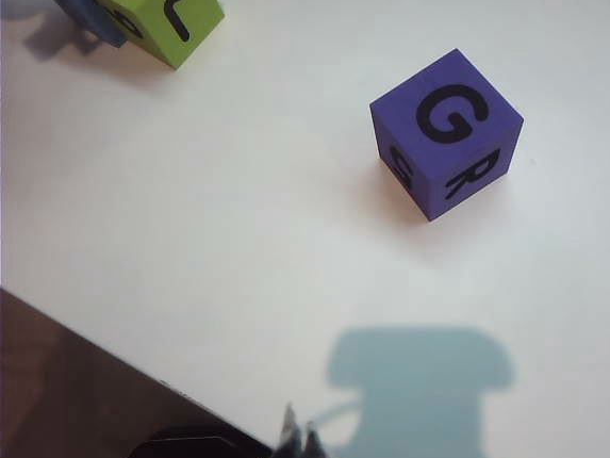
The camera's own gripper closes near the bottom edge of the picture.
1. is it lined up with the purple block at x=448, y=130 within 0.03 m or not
Nope.
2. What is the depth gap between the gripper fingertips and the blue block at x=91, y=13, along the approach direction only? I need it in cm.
27.3
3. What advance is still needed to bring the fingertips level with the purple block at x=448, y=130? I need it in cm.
15.2
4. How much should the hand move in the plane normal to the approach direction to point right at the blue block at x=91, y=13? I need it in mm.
left: 158, up: 50
